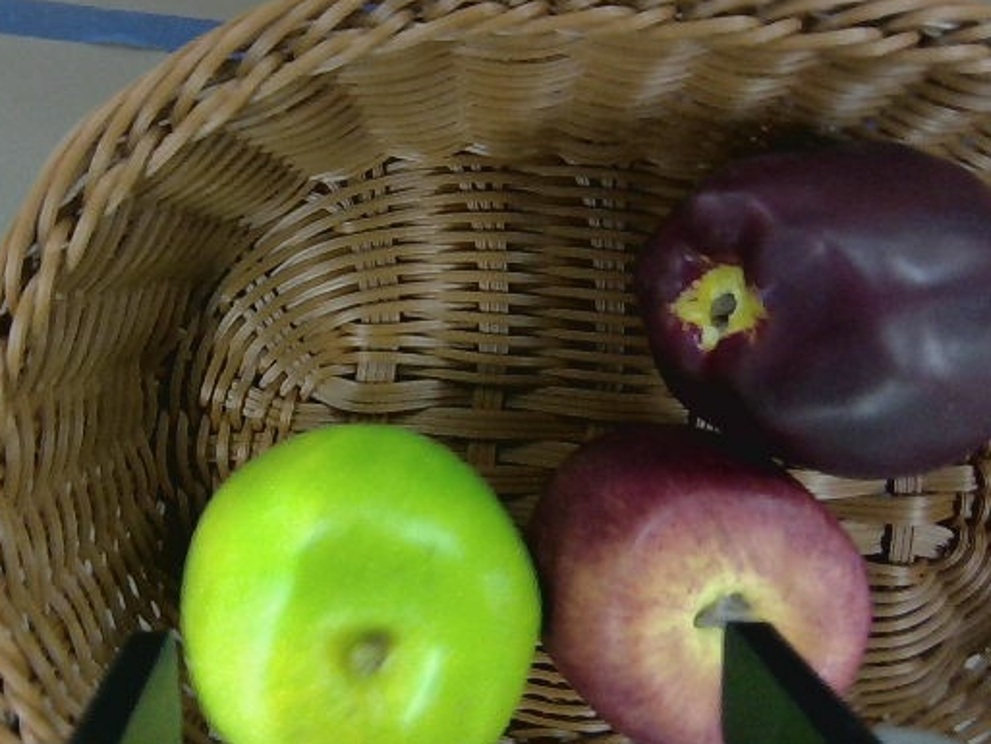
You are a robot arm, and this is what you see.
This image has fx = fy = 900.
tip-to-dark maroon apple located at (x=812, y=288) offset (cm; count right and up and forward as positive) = (+8, +6, +3)
